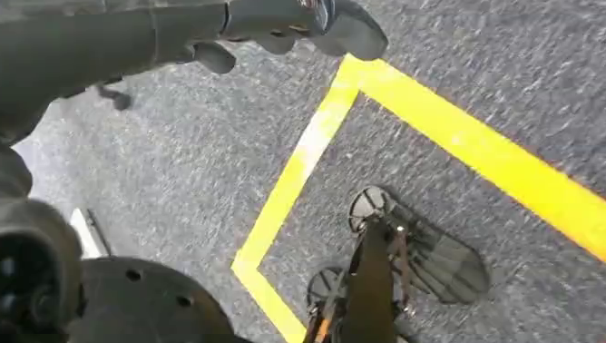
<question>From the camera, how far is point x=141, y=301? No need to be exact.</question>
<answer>19 centimeters</answer>
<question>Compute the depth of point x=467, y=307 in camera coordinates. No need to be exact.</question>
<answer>56 centimeters</answer>
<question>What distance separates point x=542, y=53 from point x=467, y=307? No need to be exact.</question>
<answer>35 centimeters</answer>
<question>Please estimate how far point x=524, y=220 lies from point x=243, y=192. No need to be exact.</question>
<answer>54 centimeters</answer>
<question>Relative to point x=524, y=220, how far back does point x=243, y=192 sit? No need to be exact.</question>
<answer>34 centimeters</answer>
